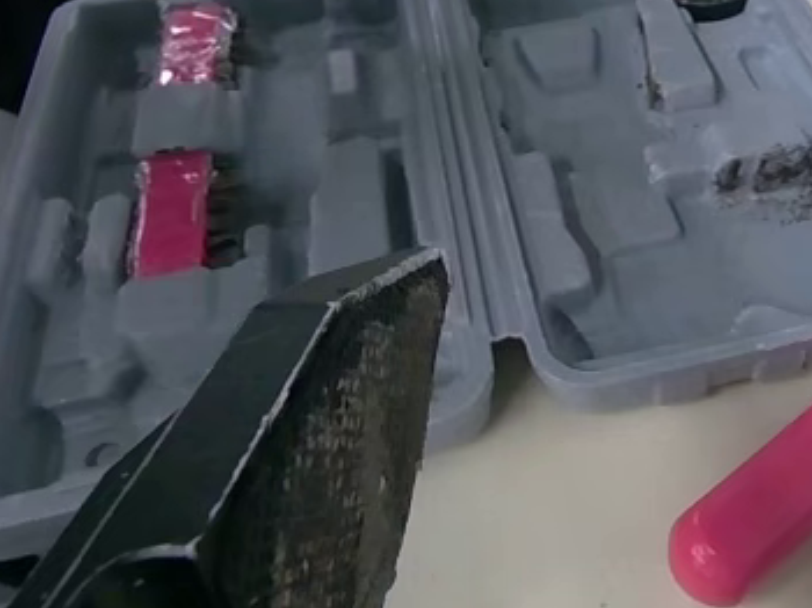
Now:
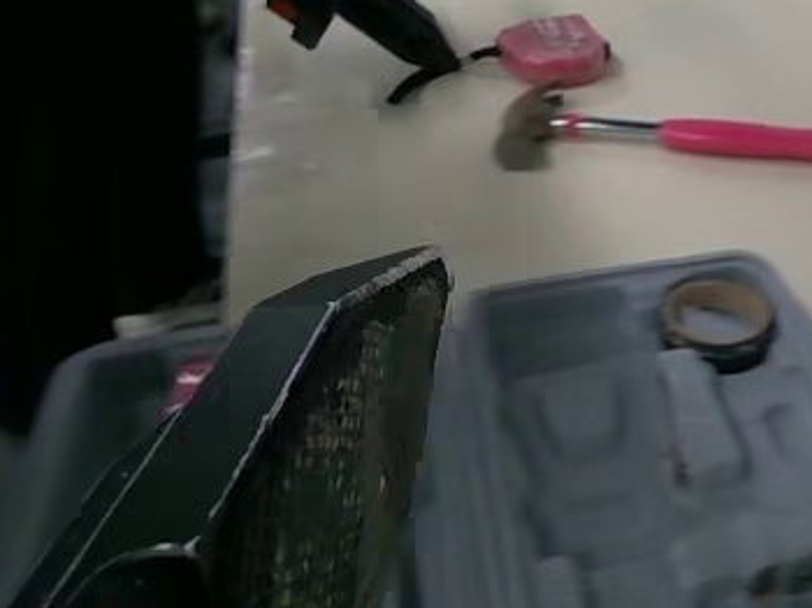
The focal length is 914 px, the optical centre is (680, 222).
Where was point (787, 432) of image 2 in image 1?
[761, 66]
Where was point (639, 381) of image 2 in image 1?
[617, 28]
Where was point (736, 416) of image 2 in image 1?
[711, 54]
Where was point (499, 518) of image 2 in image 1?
[478, 125]
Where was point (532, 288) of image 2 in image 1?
out of view
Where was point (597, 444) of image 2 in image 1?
[575, 77]
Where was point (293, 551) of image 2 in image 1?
on the gripper
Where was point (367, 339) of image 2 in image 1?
on the gripper
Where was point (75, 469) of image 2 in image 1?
[78, 98]
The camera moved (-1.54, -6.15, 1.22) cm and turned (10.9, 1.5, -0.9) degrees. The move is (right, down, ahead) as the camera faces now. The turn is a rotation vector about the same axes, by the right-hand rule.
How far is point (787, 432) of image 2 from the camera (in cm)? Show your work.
Same point in image 1: (761, 66)
Lens distortion: small
With the camera's turn undone = (761, 66) rotated by (-10.9, -1.5, 0.9) degrees = (737, 243)
Parallax in y = 243 - 432 = -189 px
Pixels from centre = 243 - 222 = 21 px
Depth = (focal length · move down - pixels from centre · move ahead) / parallax = (914 · (-6.15) - 21 · 1.22) / (-189) = (-5621.1 - 25.62) / (-189) = -5646.72 / (-189) = 29.9 cm
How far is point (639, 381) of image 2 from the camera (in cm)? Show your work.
Same point in image 1: (617, 28)
Lens distortion: small
With the camera's turn undone = (617, 28) rotated by (-10.9, -1.5, 0.9) degrees = (596, 203)
Parallax in y = 203 - 381 = -178 px
Pixels from centre = 203 - 222 = -19 px
Depth = (focal length · move down - pixels from centre · move ahead) / parallax = (914 · (-6.15) - (-19) · 1.22) / (-178) = (-5621.1 - (-23.18)) / (-178) = -5597.92 / (-178) = 31.4 cm
